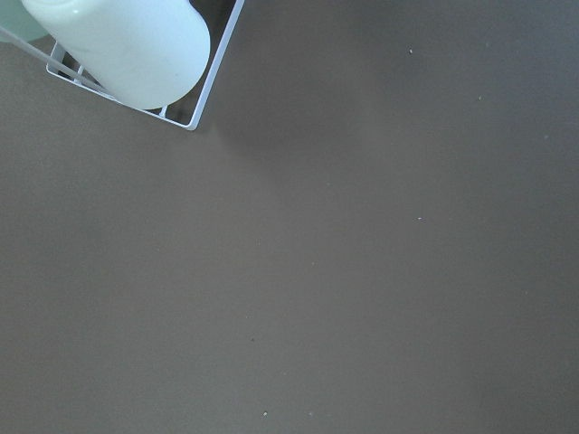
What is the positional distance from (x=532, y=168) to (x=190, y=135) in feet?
0.92

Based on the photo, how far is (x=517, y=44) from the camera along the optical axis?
1.096 feet

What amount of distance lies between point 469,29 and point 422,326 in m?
0.24

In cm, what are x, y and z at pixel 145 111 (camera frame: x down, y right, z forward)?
(-9.0, -12.0, 35.0)

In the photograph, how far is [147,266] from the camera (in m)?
0.36

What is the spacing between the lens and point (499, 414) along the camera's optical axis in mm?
340

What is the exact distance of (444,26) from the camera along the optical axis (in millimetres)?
338

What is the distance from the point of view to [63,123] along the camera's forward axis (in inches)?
14.26

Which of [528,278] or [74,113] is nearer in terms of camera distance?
[528,278]

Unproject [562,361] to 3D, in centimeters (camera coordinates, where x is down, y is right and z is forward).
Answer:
(11.4, 21.8, 33.6)

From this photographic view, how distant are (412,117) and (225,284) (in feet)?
0.68

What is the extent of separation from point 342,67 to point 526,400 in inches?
12.17

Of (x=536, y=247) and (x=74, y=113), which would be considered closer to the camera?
(x=536, y=247)

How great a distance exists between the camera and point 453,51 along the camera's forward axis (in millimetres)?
338

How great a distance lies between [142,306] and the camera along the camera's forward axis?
0.36 m

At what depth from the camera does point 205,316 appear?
0.36m

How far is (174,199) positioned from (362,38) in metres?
0.20

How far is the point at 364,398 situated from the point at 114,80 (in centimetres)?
29.9

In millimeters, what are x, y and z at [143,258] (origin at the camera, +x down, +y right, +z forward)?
(33, -125, 359)

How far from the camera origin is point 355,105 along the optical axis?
34.4 cm

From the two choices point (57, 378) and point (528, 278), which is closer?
point (528, 278)
